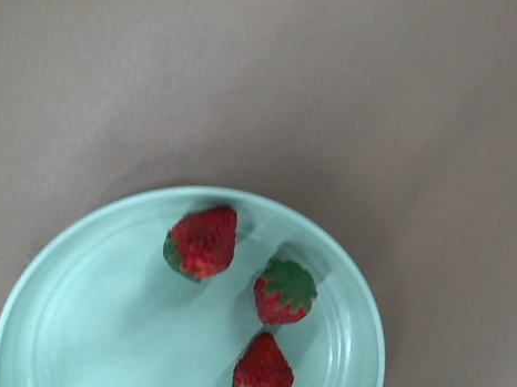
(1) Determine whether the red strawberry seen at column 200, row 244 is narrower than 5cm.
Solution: Yes
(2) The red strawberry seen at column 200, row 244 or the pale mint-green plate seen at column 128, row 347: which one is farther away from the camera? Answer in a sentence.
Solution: The pale mint-green plate is further.
